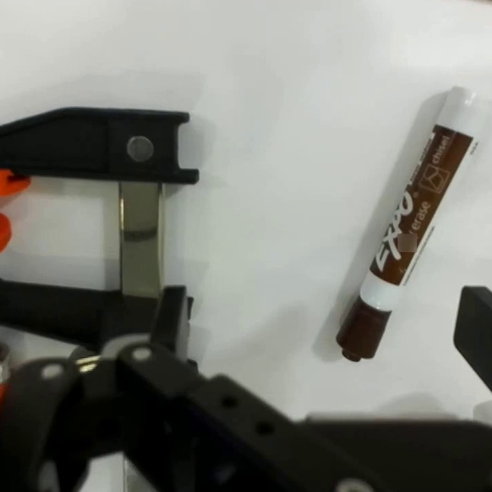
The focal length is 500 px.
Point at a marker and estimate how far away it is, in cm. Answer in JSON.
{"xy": [469, 111], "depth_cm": 18.1}
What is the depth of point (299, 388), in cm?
23.6
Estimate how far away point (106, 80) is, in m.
0.193
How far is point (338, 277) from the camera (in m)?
0.217
